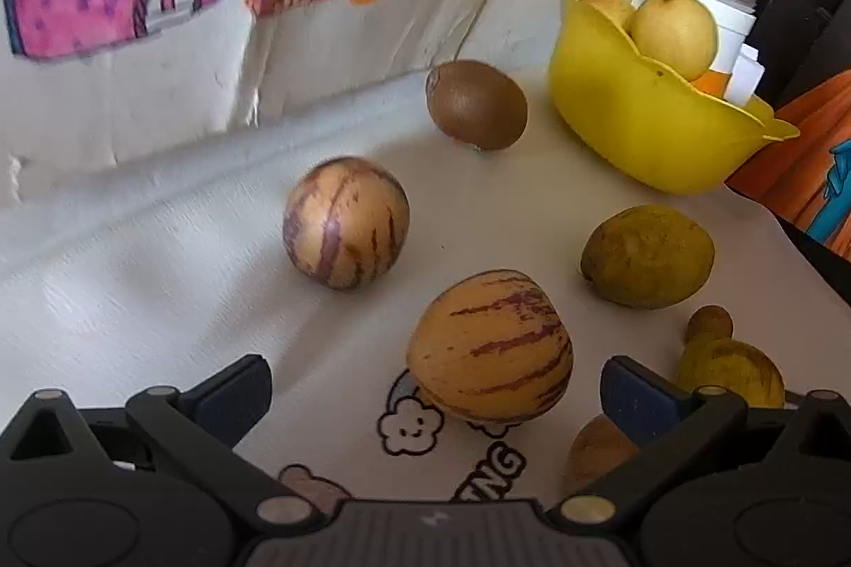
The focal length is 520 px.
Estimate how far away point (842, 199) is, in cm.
70.4
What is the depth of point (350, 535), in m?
0.054
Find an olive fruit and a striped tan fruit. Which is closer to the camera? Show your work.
Olive fruit: pixel (648, 256), depth ≈ 23.1 cm
Striped tan fruit: pixel (491, 344), depth ≈ 15.1 cm
Compare the depths: 15.1 < 23.1
Closer: striped tan fruit
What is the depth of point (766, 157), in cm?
68.2
